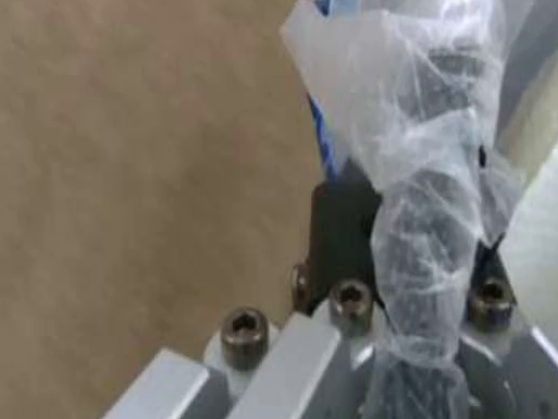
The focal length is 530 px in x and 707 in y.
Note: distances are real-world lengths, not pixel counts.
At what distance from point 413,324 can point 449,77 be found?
3.8cm

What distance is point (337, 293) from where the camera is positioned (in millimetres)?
101

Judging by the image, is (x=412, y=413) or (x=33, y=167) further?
(x=33, y=167)

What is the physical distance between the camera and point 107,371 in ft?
1.26

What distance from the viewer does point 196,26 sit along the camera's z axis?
0.45 m

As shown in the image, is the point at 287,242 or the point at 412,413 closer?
the point at 412,413

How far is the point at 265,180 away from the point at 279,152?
0.067ft

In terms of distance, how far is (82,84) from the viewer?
17.04 inches

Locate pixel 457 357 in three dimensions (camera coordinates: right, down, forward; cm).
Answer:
(3.4, 2.1, 9.8)

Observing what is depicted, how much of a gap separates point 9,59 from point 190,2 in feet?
0.47

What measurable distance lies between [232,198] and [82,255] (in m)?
0.11

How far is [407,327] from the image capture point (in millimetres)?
98

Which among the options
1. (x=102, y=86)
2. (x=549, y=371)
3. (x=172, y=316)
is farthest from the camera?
(x=102, y=86)

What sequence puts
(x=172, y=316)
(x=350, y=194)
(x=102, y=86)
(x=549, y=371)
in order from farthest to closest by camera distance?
(x=102, y=86) > (x=172, y=316) > (x=350, y=194) > (x=549, y=371)

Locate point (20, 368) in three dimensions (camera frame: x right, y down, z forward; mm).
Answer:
(-173, 80, 382)

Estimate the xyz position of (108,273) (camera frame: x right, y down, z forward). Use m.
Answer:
(-0.121, 0.034, 0.399)

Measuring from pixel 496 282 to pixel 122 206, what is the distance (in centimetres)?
34.6

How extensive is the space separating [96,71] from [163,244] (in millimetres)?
122

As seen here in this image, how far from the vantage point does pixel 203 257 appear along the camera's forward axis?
40.4 centimetres

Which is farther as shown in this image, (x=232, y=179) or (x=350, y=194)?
(x=232, y=179)

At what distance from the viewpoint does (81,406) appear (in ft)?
1.24

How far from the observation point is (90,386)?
1.248ft

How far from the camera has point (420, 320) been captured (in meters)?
0.10
